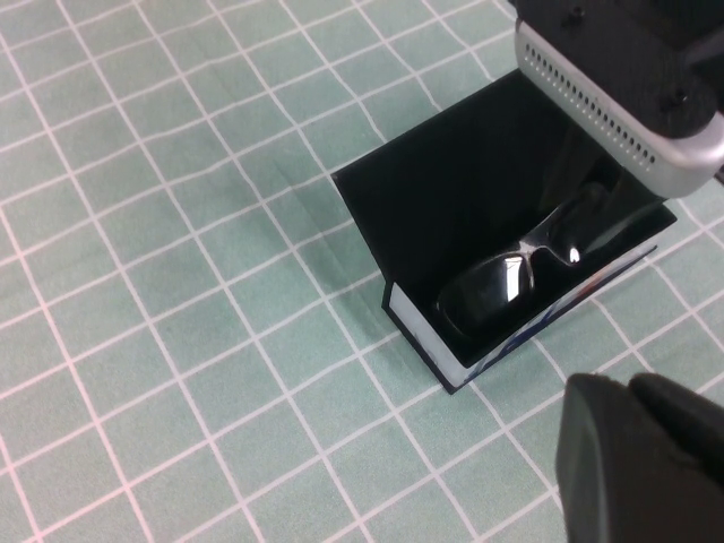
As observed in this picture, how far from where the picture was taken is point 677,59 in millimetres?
220

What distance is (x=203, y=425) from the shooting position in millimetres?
374

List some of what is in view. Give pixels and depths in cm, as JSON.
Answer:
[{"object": "matt black case", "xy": [453, 192], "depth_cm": 38.7}]

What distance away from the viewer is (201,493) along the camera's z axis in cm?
35.9

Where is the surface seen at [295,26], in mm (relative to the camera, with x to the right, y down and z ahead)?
(-46, -189, 501)

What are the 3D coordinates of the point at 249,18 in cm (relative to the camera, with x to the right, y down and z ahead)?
(-7.9, -19.5, 50.2)

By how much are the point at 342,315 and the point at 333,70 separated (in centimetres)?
18.8

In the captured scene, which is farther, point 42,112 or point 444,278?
point 42,112

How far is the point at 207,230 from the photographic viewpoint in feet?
1.40

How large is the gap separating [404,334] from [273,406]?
86 mm

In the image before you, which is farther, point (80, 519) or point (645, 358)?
point (645, 358)

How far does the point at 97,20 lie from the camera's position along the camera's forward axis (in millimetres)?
493

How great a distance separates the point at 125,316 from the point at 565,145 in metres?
0.26

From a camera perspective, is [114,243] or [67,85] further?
[67,85]

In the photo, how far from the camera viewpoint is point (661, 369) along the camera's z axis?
40.2 centimetres

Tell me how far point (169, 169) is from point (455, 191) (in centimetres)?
18.6

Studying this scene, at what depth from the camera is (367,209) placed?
0.37m

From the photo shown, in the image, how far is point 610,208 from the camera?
0.33 metres
